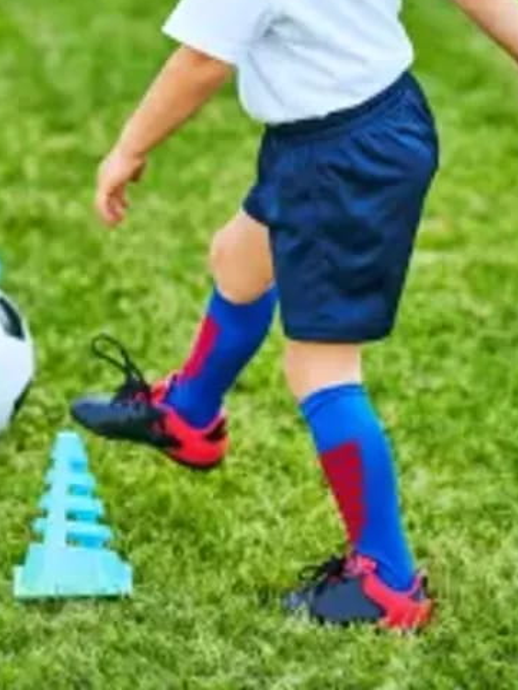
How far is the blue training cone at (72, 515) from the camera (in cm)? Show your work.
Endpoints: (72, 430), (72, 598)
True size ≈ 26.8 cm
Apparent size = 598 - 430 = 168 px
Focal length ≈ 3780 px
Depth = focal length × true size / apparent size = 3780 × 26.8 / 168 = 603.0 cm
